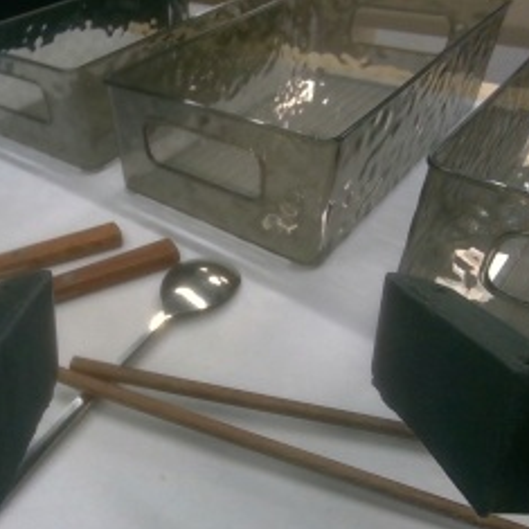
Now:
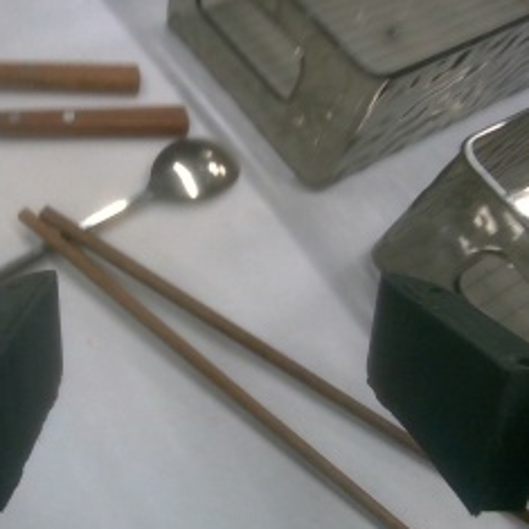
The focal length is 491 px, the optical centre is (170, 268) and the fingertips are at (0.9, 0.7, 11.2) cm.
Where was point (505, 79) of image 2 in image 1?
[422, 134]
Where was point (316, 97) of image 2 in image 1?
[283, 186]
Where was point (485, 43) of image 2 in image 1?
[396, 101]
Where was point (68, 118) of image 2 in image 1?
[68, 279]
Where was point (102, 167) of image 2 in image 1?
[114, 311]
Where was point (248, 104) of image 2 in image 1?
[222, 221]
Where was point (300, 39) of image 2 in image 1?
[250, 145]
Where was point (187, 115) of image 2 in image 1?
[174, 245]
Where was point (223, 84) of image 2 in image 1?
[194, 215]
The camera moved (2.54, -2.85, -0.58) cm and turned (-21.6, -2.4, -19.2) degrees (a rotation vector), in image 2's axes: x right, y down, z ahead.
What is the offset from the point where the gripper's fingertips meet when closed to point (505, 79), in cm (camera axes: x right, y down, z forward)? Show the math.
Match in image 1: (422, 134)
Lens distortion: small
With the camera's turn undone = (422, 134) rotated by (21.6, 2.4, 19.2) degrees = (563, 20)
Disparity in y = 20 - 79 = -59 px
Pixels from centre = 20 - 268 = -248 px
Depth = (focal length · move down - pixels from centre · move ahead) / disparity = (491 · (-2.85) - (-248) · (-0.58)) / (-59) = (-1399.35 - 143.84) / (-59) = -1543.19 / (-59) = 26.2 cm
Right of the camera ≈ 18.1 cm
Down from the camera ≈ -10.1 cm
From the fingertips = (right, down, depth) - fingertips = (18.1, -10.1, 26.2) - (0.9, 0.7, 11.2) = (17.2, -10.8, 15.0) cm
Between the fingers? no
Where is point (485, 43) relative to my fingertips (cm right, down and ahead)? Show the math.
Match in image 1: (396, 101)
Lens distortion: small
With the camera's turn undone = (396, 101) rotated by (21.6, 2.4, 19.2) degrees = (558, -34)
Disparity in y = -34 - 43 = -77 px
Pixels from centre = -34 - 268 = -302 px
Depth = (focal length · move down - pixels from centre · move ahead) / disparity = (491 · (-2.85) - (-302) · (-0.58)) / (-77) = (-1399.35 - 175.16) / (-77) = -1574.51 / (-77) = 20.4 cm
Right of the camera ≈ 13.2 cm
Down from the camera ≈ -9.5 cm
From the fingertips = (right, down, depth) - fingertips = (13.2, -9.5, 20.4) - (0.9, 0.7, 11.2) = (12.3, -10.2, 9.2) cm
Between the fingers? no
